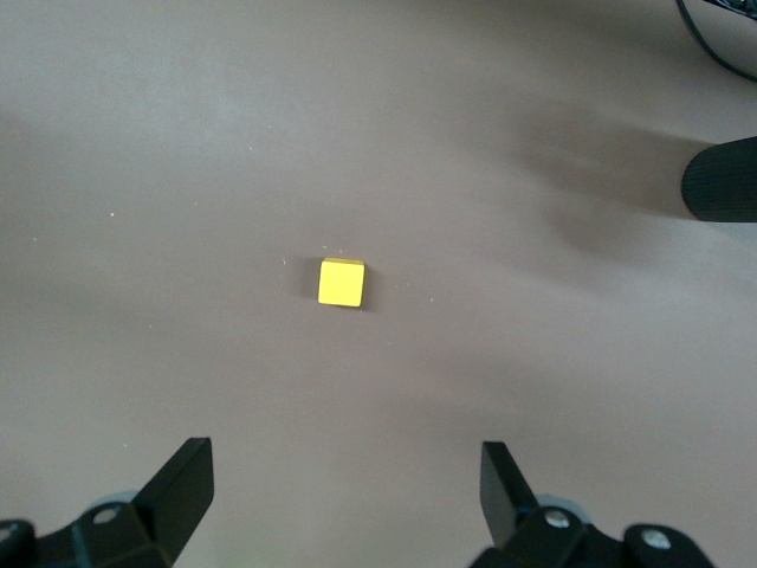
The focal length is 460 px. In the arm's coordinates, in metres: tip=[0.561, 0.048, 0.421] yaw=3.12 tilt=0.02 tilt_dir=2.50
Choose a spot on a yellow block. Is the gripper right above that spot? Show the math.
Yellow block: pixel (343, 275)
Where the gripper would land: (365, 291)
Error right in the image ≈ -0.025 m
Error up in the image ≈ 0.025 m
Image right, in the arm's axes = (cos(yaw), sin(yaw)) = (cos(3.12), sin(3.12)) = (-1.000, 0.022)
Image up, in the arm's axes = (-sin(yaw), cos(yaw)) = (-0.022, -1.000)
Move = error right × image right + error up × image up = -0.025 × (-1.000, 0.022) + 0.025 × (-0.022, -1.000) = (0.024, -0.026) m
Target = tip + move = (0.561, 0.048) + (0.024, -0.026) = (0.585, 0.022) m
Distance to move = √(0.024² + (-0.026)²) = 0.035 m
Lined up (within 0.02 m)? 0.035 ≥ 0.02, so no
